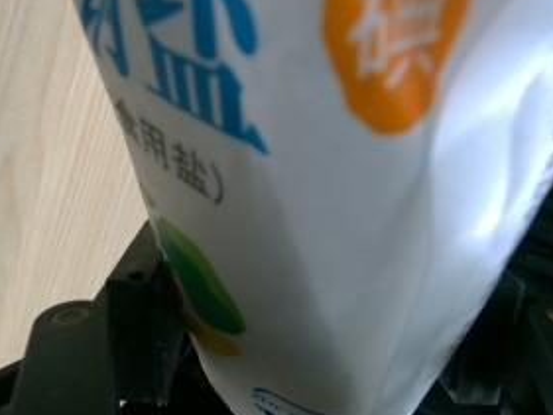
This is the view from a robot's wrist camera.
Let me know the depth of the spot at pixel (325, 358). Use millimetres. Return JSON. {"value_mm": 67}
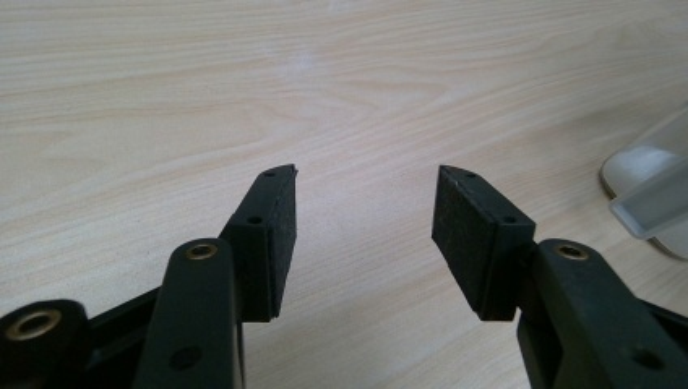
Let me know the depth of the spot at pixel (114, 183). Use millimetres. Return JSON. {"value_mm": 154}
